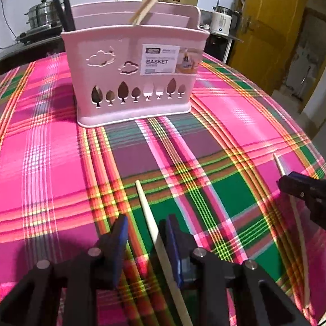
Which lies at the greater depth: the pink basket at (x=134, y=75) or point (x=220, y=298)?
The pink basket at (x=134, y=75)
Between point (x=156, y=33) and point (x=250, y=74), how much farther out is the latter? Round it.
1.25 meters
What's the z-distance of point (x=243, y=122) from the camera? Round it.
0.23 meters
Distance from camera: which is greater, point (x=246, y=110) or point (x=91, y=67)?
Point (x=246, y=110)
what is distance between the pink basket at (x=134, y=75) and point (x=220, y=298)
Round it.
0.18 meters
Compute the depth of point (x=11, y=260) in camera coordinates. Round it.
0.08 meters
